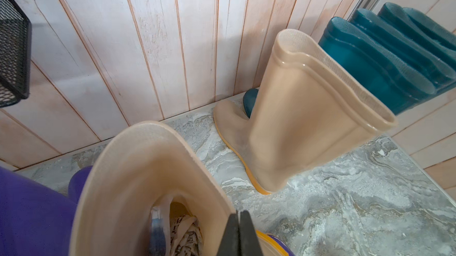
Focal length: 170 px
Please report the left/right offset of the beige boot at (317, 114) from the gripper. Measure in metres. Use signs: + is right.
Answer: 0.090
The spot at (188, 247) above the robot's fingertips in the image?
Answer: no
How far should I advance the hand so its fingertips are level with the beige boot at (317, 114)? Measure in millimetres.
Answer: 121
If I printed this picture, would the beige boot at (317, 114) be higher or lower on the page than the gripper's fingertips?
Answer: higher
